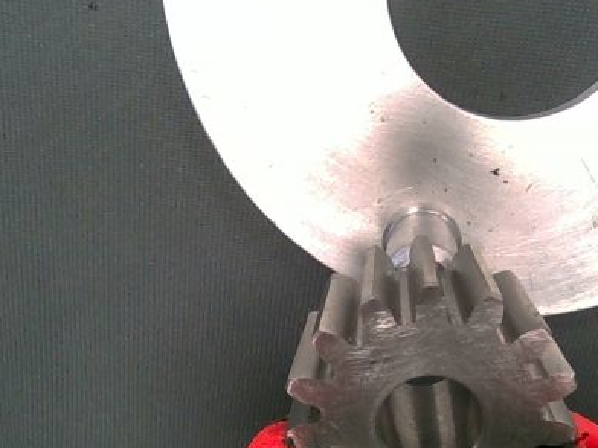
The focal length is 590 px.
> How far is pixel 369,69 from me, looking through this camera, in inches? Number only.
4.6
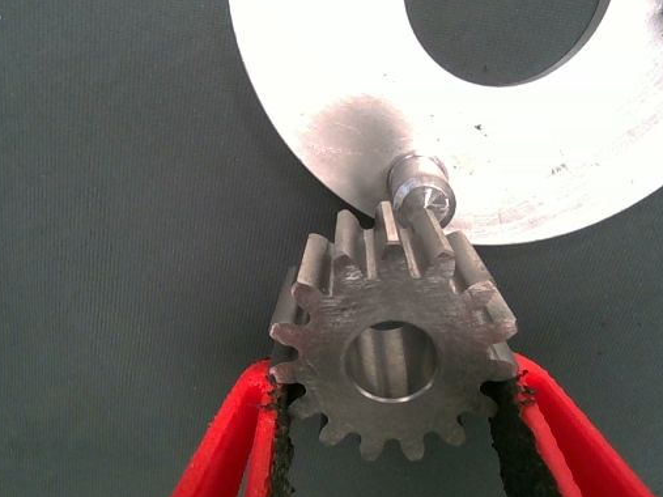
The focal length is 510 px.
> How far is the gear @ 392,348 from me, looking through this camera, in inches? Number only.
3.7
